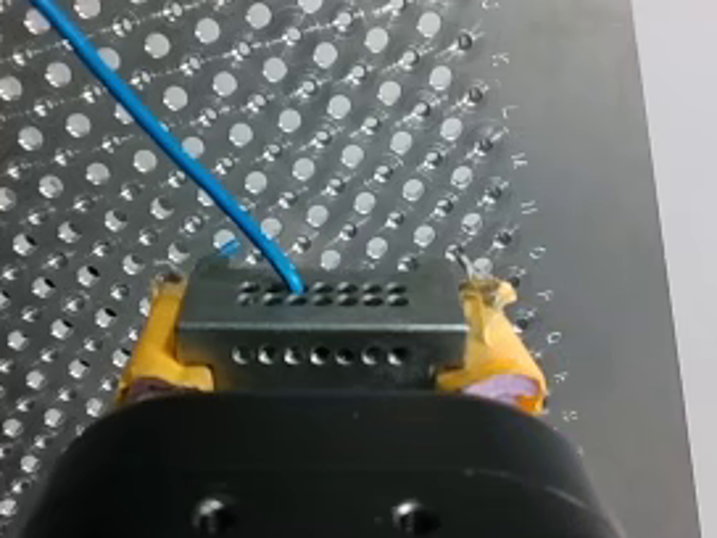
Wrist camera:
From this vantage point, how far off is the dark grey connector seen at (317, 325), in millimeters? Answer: Looks like 115 mm.
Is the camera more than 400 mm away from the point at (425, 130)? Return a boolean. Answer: false
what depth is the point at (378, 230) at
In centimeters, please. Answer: Close to 32.3 cm.
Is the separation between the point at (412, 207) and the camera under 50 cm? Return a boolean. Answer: true
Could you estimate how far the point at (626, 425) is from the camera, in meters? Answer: 0.360 m or so.
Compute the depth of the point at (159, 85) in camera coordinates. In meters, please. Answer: Roughly 0.299 m from the viewpoint.
